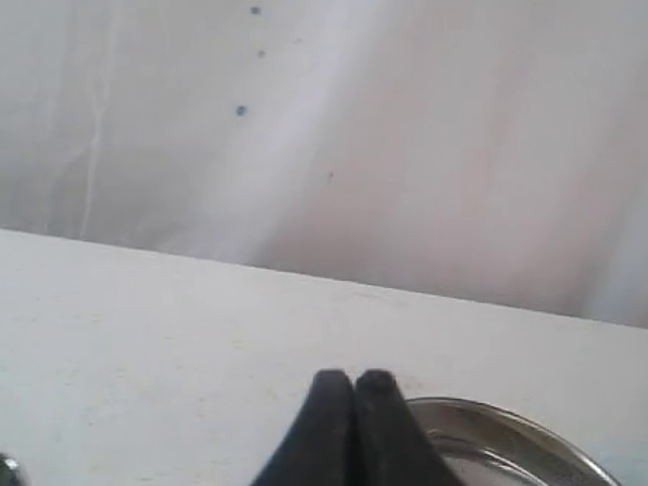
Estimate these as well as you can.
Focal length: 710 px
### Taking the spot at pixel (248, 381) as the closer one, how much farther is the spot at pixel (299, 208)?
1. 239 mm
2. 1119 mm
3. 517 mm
1. 239 mm

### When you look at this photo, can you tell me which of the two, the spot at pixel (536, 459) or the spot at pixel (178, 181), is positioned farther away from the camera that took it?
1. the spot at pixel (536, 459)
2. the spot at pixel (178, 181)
2. the spot at pixel (178, 181)

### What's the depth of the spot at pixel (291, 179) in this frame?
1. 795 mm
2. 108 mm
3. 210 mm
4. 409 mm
1. 795 mm

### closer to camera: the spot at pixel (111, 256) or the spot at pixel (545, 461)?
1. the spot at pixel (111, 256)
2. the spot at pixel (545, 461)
2. the spot at pixel (545, 461)

